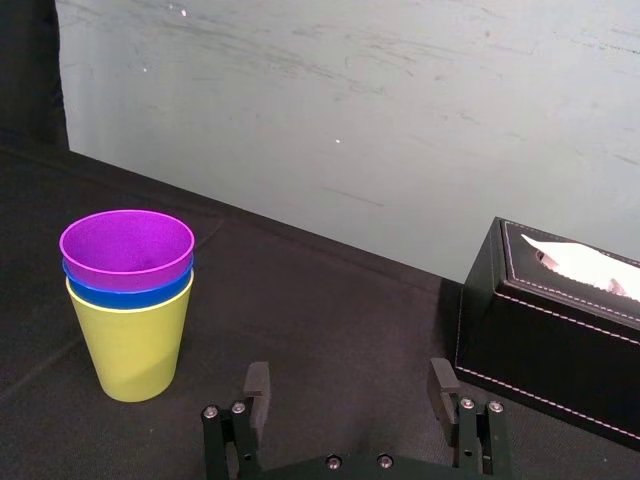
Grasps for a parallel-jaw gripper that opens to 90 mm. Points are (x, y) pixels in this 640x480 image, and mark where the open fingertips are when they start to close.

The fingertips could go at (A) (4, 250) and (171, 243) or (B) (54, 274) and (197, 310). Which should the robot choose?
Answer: B

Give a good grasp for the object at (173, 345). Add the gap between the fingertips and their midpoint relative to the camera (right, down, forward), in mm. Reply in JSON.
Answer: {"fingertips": [[42, 290], [210, 276]], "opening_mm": 84, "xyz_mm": [-105, 20, 215]}

